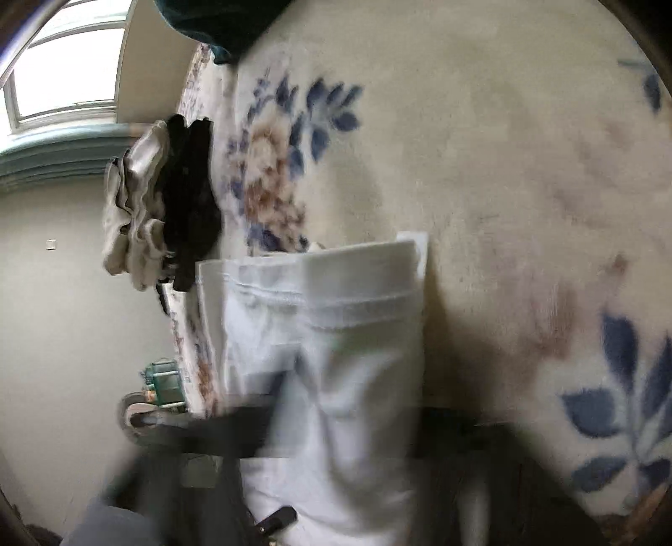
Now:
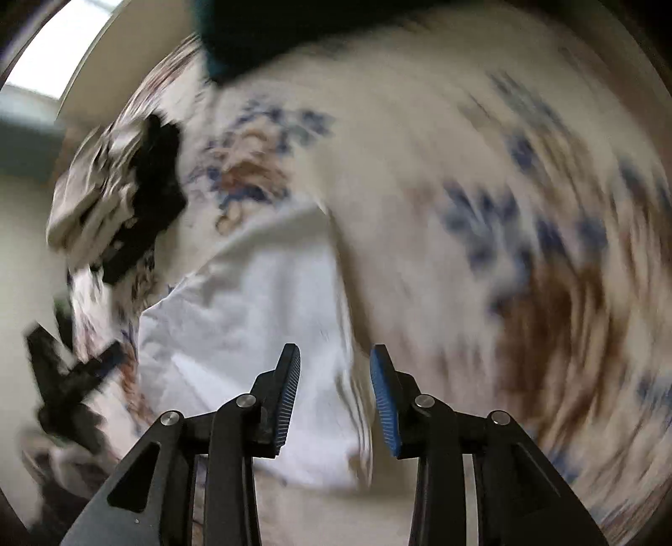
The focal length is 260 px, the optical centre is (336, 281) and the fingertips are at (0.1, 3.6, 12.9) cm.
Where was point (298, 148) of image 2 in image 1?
[308, 157]
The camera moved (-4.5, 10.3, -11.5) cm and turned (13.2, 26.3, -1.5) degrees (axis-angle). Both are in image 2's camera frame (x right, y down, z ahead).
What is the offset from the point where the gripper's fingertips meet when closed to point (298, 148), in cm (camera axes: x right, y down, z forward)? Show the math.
In image 1: (308, 157)
Lens distortion: significant, but it mostly cancels in the depth
With the camera's turn undone = (308, 157) rotated by (-13.2, -26.3, 1.5) degrees = (182, 209)
Parallax in x = 182 − 298 = -116 px
Pixels from centre = 182 − 336 = -154 px
Depth = (focal length × move right − pixels from centre × move ahead) ÷ parallax = (260 × (-4.5) − (-154) × (-11.5)) ÷ (-116) = (-1170 − 1771) ÷ (-116) = -2941 ÷ (-116) = 25.4 cm
Right of the camera ≈ -4.0 cm
Down from the camera ≈ -14.5 cm
From the fingertips = (right, down, depth) − fingertips = (-4.0, -14.5, 25.4) − (0.1, 3.6, 12.9) = (-4.1, -18.1, 12.5) cm
If I closed now, would that point be between the fingertips? no
